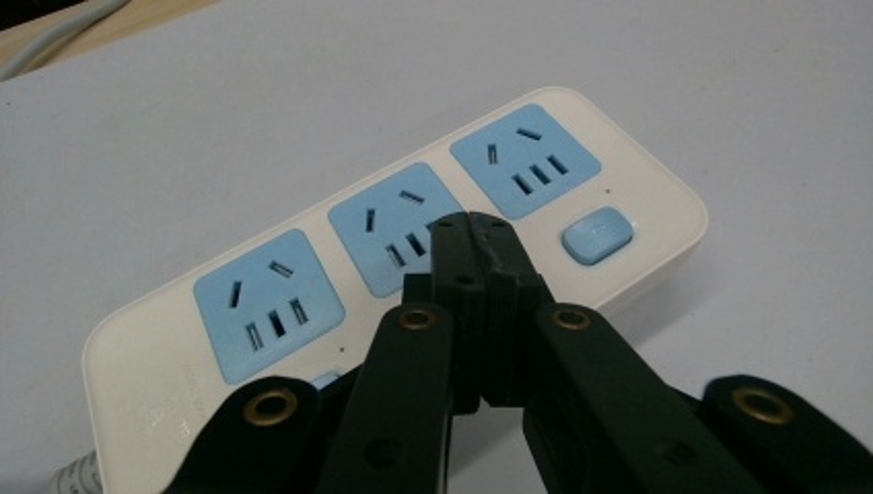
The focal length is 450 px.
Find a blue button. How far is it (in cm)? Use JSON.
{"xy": [598, 233], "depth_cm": 11.7}
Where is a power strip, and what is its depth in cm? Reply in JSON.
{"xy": [270, 313], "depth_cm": 11.7}
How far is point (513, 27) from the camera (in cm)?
20.8
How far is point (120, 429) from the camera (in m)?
0.106
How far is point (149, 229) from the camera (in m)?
0.172
